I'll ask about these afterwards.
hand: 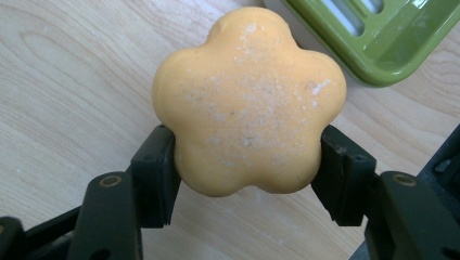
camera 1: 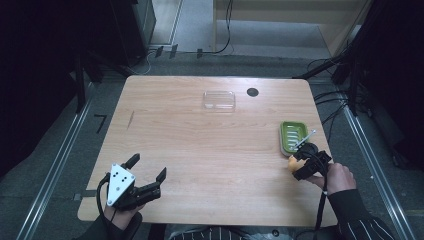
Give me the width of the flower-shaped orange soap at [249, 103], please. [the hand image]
About 62 millimeters
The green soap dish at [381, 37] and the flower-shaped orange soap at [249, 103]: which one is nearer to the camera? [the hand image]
The flower-shaped orange soap
